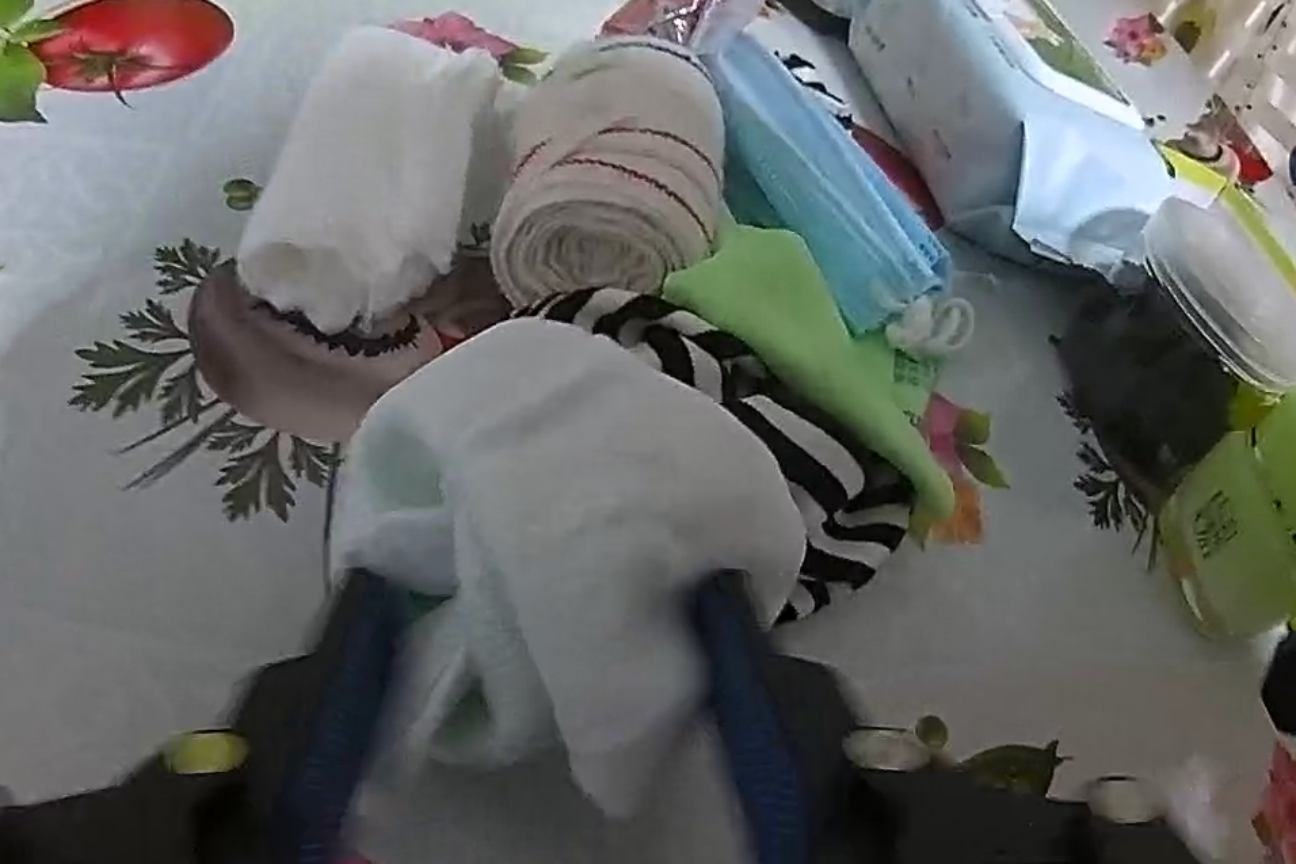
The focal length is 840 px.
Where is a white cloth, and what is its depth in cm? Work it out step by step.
Location: (582, 448)
Edge pixels: (349, 445), (700, 693)
Span in the image = √((700 - 349)² + (693 - 445)²) = 430 px
True span ≈ 5.7 cm
Distance from the camera = focal length × true span / span in the image = 840 × 5.7 / 430 = 11.1 cm
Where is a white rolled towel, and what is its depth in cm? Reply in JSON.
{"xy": [358, 177], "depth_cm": 16.7}
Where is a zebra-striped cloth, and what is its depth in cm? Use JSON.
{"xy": [799, 441], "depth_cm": 13.7}
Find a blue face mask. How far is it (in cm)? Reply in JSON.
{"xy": [833, 190], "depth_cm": 19.1}
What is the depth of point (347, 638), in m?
0.095
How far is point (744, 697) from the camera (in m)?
0.088
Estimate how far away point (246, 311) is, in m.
0.167
